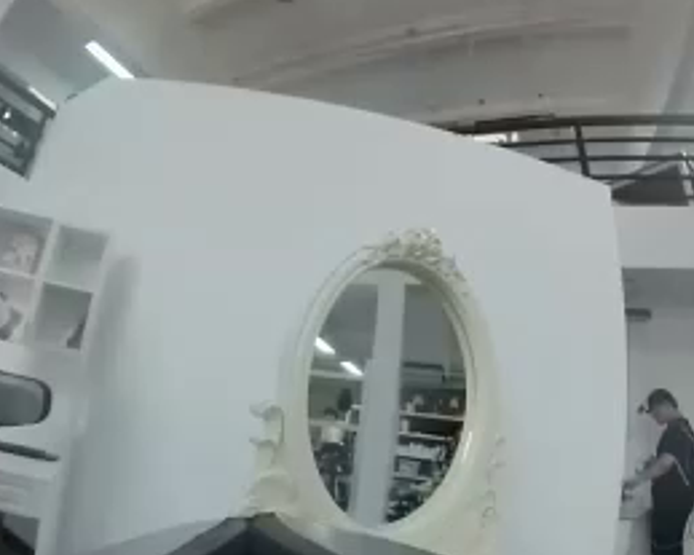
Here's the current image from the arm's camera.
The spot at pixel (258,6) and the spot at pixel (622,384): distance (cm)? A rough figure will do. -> Straight line: 579 cm.
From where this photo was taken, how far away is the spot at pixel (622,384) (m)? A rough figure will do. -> Around 1.11 m.
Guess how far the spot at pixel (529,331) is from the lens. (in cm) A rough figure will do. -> 117 cm.
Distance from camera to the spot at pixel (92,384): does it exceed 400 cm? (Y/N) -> N.
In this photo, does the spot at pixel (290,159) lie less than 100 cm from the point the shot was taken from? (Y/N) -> N.
